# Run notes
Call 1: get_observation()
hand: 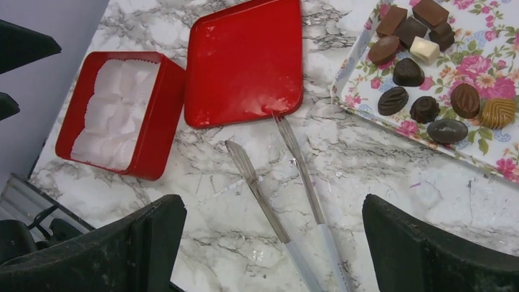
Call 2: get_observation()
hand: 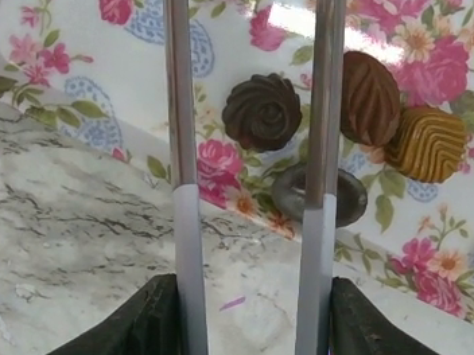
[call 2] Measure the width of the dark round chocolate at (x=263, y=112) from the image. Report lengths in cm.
2.8 centimeters

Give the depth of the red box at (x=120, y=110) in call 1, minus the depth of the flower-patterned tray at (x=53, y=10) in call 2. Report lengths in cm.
30.6 centimeters

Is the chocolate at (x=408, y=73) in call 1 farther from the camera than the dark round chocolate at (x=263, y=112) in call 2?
yep

